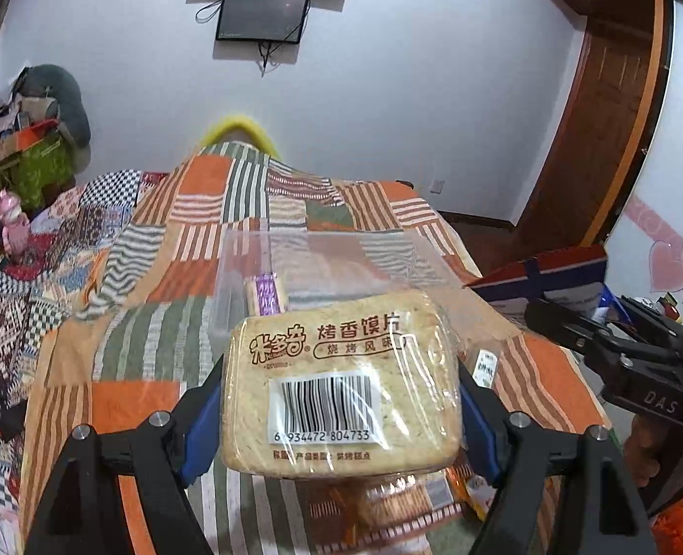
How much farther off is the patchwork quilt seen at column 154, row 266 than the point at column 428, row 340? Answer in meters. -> 0.38
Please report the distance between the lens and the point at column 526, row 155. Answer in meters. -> 1.85
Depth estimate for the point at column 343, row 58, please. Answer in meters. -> 1.23
